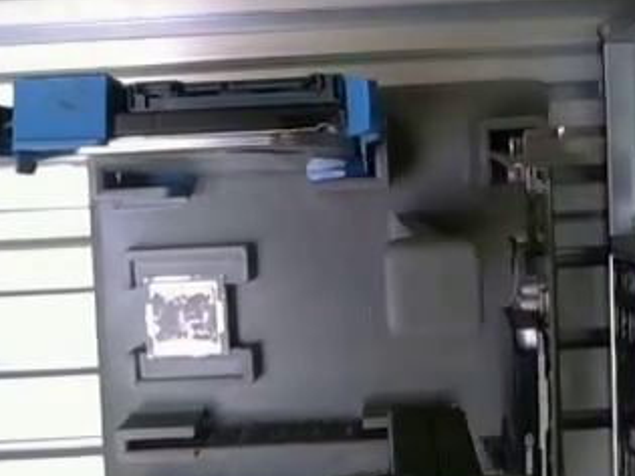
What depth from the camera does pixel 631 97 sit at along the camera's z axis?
1.161 feet

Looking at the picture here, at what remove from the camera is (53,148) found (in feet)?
0.73

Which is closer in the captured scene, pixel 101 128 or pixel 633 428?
pixel 101 128

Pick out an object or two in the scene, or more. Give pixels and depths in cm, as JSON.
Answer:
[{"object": "ram", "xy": [531, 289], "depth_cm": 30.2}]

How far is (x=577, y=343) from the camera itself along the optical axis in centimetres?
37.5

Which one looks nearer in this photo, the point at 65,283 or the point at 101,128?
the point at 101,128

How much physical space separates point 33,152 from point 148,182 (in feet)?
0.39

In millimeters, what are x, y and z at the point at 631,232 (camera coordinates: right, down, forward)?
(144, -2, 355)

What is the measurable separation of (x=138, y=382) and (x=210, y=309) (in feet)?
0.16

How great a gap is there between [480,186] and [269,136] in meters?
0.16

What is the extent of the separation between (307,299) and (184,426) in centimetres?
7.7

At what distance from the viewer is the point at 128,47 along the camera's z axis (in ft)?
1.23

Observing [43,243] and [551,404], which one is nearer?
[551,404]

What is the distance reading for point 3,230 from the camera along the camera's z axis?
0.39 m

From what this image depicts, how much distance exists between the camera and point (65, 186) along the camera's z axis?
383mm

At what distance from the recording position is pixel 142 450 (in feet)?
1.19

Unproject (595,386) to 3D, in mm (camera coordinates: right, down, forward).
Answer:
(133, 71, 376)

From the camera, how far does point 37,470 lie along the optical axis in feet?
1.30
